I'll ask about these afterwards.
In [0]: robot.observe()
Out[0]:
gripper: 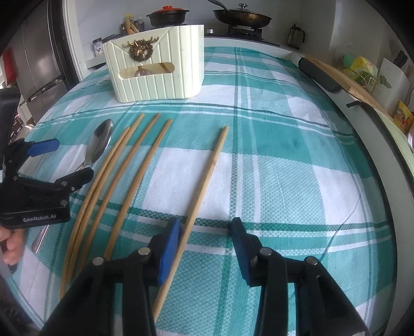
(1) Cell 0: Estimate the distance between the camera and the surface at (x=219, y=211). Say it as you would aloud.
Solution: five inches
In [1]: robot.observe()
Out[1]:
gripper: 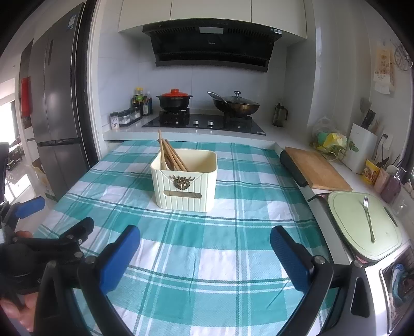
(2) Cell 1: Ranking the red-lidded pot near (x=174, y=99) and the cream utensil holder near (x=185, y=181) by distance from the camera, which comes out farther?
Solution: the red-lidded pot
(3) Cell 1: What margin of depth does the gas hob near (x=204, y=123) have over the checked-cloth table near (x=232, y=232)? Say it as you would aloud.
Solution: twenty-three inches
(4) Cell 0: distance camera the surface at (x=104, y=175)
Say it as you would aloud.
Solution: six inches
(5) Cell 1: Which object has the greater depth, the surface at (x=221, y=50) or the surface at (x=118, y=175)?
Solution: the surface at (x=221, y=50)
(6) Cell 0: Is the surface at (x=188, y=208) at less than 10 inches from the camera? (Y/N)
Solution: Y
